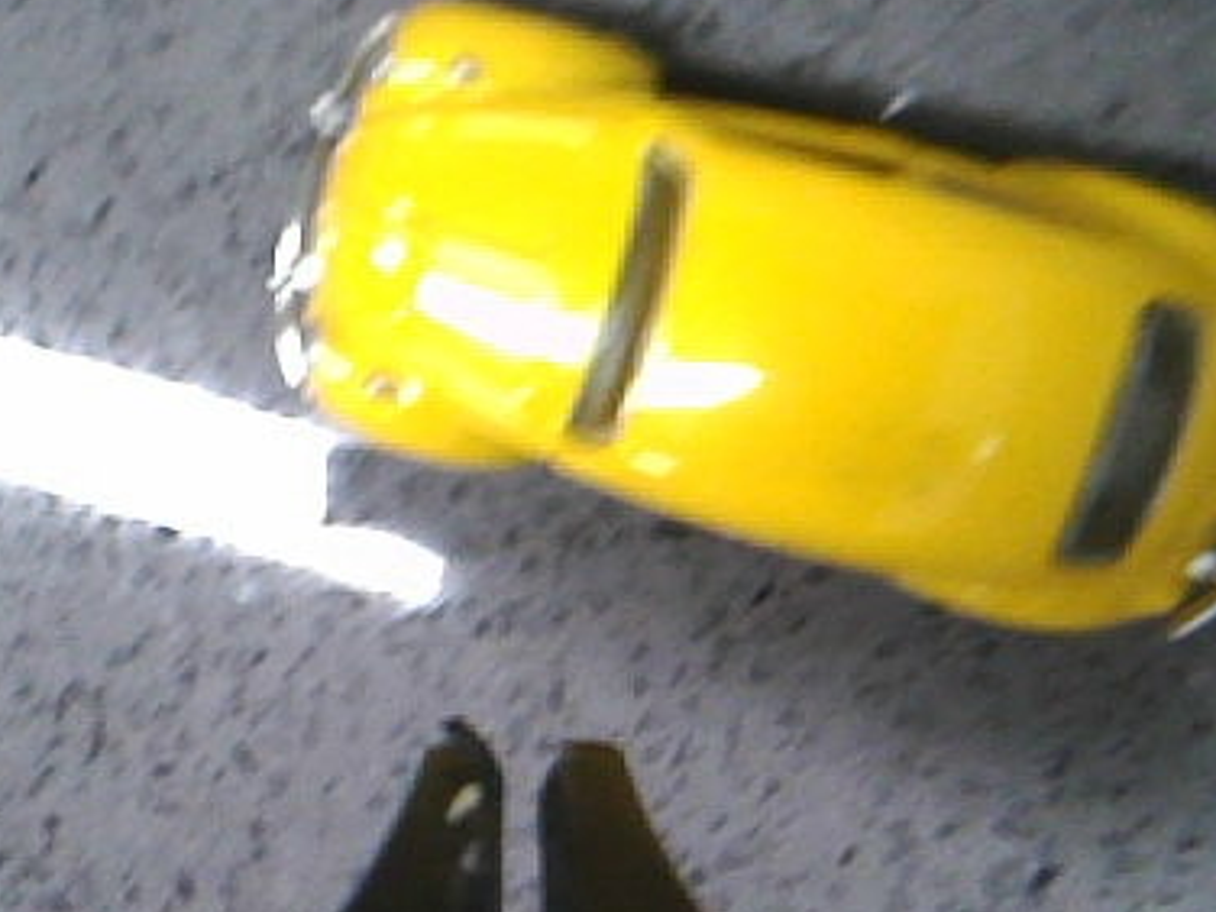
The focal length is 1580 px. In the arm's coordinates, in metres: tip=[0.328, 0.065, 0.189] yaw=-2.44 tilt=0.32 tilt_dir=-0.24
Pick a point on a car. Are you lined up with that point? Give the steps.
Car: at (1017, 386)
Going straight down, the gripper lands at: (635, 620)
Offset right in the picture ≈ 0.041 m
Offset up in the picture ≈ 0.031 m
Picture right, in the arm's axes = (cos(yaw), sin(yaw)) = (cos(-2.44), sin(-2.44)) = (-0.764, -0.645)
Picture up, in the arm's axes = (-sin(yaw), cos(yaw)) = (0.645, -0.764)
Move = offset right × picture right + offset up × picture up = 0.041 × (-0.764, -0.645) + 0.031 × (0.645, -0.764) = (-0.011, -0.050) m
Target = tip + move = (0.328, 0.065) + (-0.011, -0.050) = (0.317, 0.015) m
Distance to move = √((-0.011)² + (-0.050)²) = 0.051 m
Lined up (within 0.02 m)? 0.051 ≥ 0.02, so no
